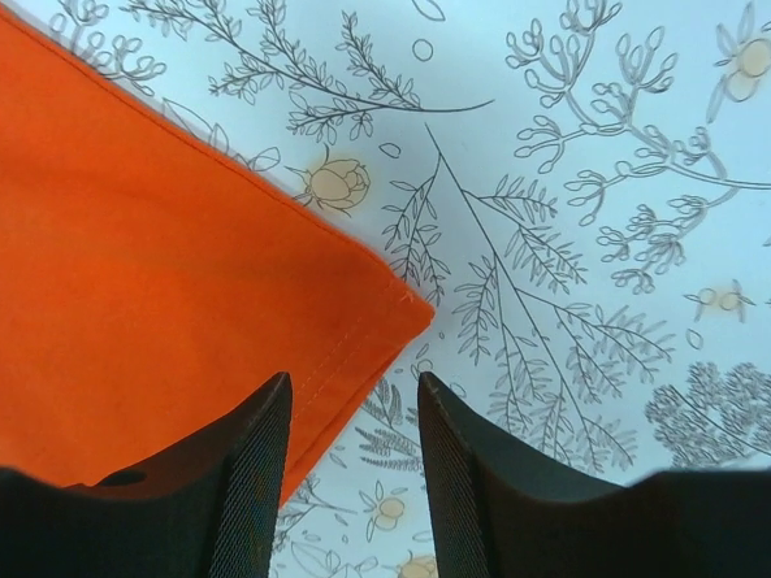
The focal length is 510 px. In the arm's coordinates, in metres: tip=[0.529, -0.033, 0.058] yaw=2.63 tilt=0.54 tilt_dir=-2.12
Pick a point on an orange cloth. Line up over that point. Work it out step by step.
Orange cloth: pixel (130, 279)
Spot straight below the gripper: (352, 335)
Error right in the picture ≈ -0.077 m
Error up in the picture ≈ 0.021 m
Picture right, in the arm's axes = (cos(yaw), sin(yaw)) = (cos(2.63), sin(2.63)) = (-0.872, 0.490)
Picture up, in the arm's axes = (-sin(yaw), cos(yaw)) = (-0.490, -0.872)
Move = error right * picture right + error up * picture up = -0.077 * (-0.872, 0.490) + 0.021 * (-0.490, -0.872) = (0.057, -0.056) m
Target = tip + move = (0.529, -0.033) + (0.057, -0.056) = (0.586, -0.089) m
Length of the move = sqrt(0.057^2 + (-0.056)^2) = 0.080 m
Lined up before the move (within 0.02 m)? 0.080 >= 0.02, so no
